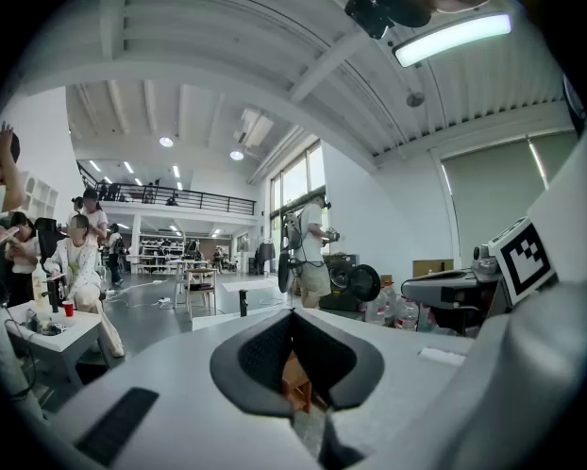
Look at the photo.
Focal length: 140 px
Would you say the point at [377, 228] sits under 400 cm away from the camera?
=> yes
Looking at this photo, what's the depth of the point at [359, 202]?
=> 257 cm
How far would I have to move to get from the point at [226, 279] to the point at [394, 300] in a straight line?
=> 435 cm
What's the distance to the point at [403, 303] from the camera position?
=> 134 cm
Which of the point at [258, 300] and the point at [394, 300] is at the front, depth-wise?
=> the point at [394, 300]
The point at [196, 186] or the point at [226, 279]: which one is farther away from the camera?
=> the point at [196, 186]
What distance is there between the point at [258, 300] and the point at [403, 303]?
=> 231 cm
